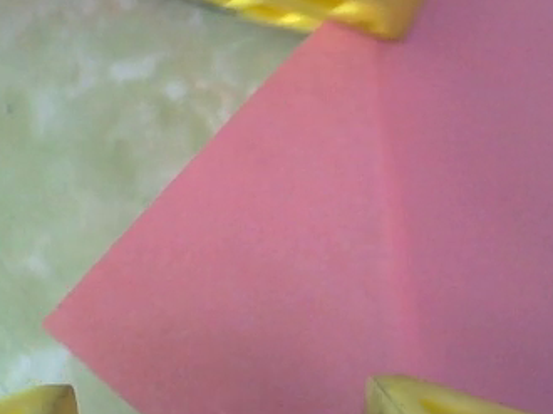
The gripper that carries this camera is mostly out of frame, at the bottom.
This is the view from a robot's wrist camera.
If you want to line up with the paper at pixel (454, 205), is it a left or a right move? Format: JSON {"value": "right"}
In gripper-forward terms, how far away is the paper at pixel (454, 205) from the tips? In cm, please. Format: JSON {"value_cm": 7.3}
